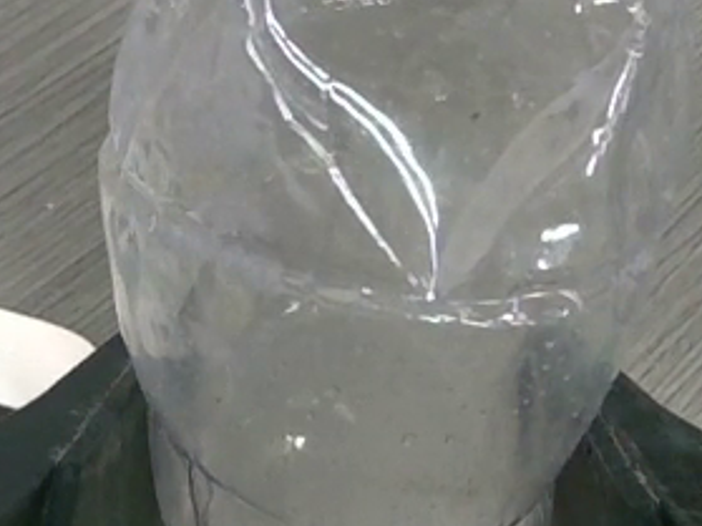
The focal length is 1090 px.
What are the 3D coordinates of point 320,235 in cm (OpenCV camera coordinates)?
(-0.2, -0.2, 8.8)

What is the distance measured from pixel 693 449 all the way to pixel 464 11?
0.044 metres

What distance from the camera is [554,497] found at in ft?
0.372

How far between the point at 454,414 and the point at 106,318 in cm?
17.6

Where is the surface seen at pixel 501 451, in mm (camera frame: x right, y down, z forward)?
(13, 16, 96)

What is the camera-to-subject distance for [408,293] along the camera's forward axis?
8.7 centimetres

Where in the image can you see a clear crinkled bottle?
[386, 159]

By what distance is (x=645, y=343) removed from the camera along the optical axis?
28.4 centimetres

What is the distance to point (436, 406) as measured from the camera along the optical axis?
0.298 ft

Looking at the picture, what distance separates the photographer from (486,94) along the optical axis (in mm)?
87

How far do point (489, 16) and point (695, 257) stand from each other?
22.5cm

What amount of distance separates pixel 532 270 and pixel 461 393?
0.039 feet

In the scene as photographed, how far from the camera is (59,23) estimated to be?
0.276m

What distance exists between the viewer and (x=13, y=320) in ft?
0.815

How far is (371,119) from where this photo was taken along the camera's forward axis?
0.087 m
